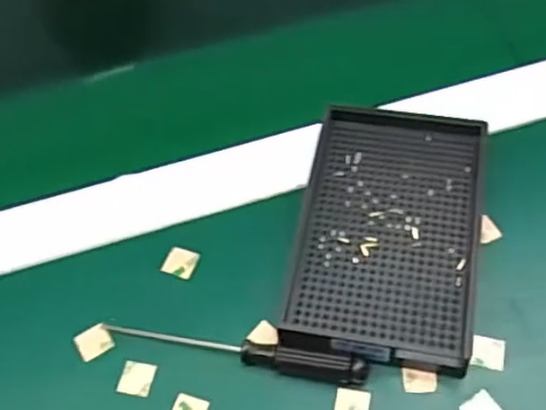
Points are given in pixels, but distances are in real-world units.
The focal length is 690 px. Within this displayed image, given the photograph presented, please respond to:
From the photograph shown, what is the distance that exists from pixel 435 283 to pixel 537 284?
55mm

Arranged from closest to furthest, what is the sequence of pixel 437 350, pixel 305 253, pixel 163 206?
pixel 437 350 → pixel 305 253 → pixel 163 206

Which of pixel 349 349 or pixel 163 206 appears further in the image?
pixel 163 206

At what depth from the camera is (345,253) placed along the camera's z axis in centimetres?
34.5

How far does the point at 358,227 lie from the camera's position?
35.1cm

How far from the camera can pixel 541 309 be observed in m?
0.333

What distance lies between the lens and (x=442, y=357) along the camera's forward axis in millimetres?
312

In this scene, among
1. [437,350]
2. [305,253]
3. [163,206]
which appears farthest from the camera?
[163,206]

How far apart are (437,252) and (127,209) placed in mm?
172

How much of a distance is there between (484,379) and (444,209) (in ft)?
0.286

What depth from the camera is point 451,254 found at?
1.111 feet

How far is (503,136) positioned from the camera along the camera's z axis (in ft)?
1.271

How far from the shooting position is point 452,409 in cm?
31.1

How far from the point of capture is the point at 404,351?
1.036 feet

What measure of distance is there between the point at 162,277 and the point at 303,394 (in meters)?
0.097

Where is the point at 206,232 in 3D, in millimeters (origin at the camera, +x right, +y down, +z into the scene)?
(-36, 15, 376)

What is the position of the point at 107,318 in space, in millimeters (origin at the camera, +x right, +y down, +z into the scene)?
(-84, 58, 353)

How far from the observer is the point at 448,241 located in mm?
343

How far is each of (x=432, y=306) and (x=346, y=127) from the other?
11.3cm

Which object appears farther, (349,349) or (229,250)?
(229,250)

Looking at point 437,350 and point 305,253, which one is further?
point 305,253

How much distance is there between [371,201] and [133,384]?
149mm

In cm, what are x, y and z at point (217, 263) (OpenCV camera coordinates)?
(-2.9, 3.1, 36.2)
